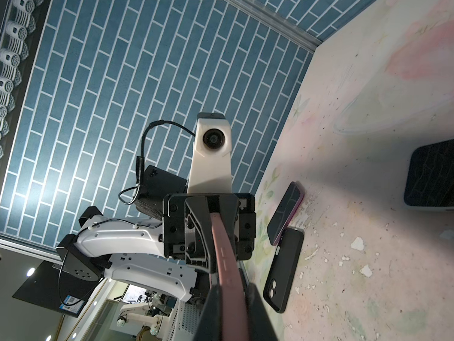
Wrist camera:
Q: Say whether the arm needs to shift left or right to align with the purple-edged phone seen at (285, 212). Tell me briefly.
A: From what I can see, right.
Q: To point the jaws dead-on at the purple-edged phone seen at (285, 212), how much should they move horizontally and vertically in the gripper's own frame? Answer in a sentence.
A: Move the gripper 13.2 centimetres right and 20.1 centimetres down.
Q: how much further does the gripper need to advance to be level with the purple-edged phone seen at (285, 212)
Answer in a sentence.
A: I'd say 33.8 centimetres.
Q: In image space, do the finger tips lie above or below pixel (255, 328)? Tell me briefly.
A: The finger tips appear above pixel (255, 328) in the photo.
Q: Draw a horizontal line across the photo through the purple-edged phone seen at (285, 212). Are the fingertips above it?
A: No.
